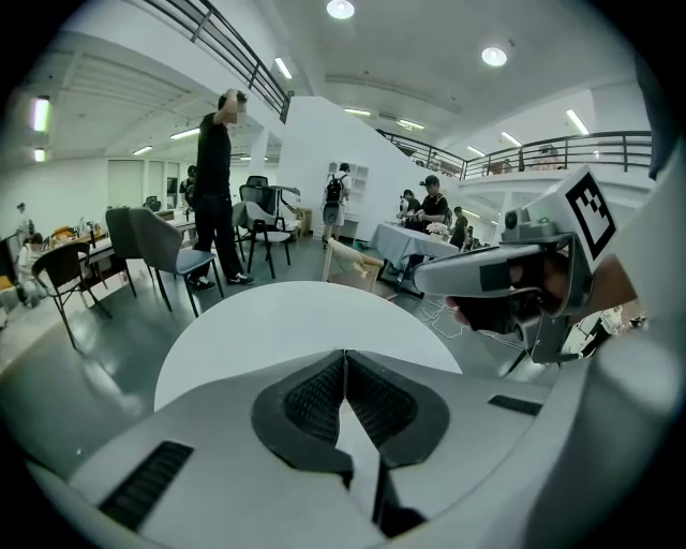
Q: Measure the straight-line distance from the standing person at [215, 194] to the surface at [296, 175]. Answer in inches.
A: roughly 128 in
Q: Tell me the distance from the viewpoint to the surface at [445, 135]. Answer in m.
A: roughly 5.81 m
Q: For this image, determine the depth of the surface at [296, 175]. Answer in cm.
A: roughly 384 cm
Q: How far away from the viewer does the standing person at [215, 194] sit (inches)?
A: roughly 45 in
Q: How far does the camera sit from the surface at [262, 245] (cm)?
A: roughly 282 cm
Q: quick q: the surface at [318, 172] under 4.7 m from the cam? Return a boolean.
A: true
